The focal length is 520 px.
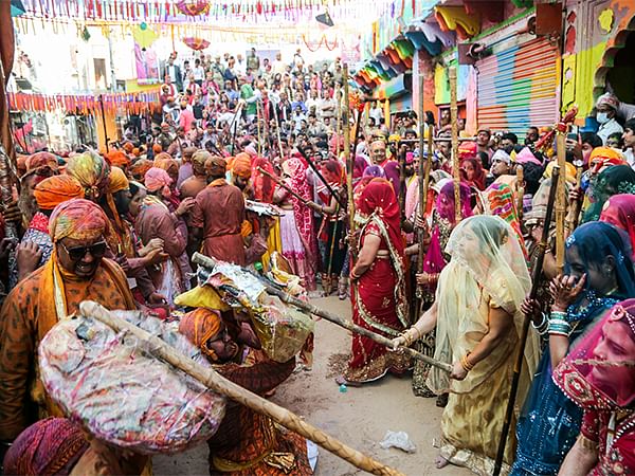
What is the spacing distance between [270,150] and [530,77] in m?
5.56

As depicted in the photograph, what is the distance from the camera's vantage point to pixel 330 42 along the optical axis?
2422 centimetres

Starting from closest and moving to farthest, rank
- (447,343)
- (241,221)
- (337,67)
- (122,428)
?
(122,428) → (447,343) → (241,221) → (337,67)

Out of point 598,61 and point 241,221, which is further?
point 598,61

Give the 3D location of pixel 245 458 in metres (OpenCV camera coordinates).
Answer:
(-0.40, 1.21, 2.87)

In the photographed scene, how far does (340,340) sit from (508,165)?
3015mm

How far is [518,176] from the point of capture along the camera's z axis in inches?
172

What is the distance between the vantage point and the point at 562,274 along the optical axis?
2.49m

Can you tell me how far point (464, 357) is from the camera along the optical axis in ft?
10.4

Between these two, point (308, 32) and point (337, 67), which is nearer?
point (337, 67)

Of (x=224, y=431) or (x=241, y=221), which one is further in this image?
(x=241, y=221)

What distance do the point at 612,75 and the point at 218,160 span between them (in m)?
6.17

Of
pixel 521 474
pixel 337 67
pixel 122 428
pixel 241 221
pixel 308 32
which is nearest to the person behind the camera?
pixel 122 428

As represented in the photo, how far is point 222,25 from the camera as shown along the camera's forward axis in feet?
64.8

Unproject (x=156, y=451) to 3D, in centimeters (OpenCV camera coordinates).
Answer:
(-45, 59, 144)

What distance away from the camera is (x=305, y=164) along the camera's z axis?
305 inches

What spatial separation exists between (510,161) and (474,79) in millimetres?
6834

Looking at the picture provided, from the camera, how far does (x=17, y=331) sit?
243 centimetres

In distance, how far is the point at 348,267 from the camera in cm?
702

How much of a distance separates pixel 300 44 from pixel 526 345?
26579 millimetres

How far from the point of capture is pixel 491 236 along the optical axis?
309 centimetres

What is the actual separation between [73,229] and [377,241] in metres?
2.77

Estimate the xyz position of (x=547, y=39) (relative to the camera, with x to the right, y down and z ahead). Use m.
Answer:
(3.81, -3.28, 8.62)
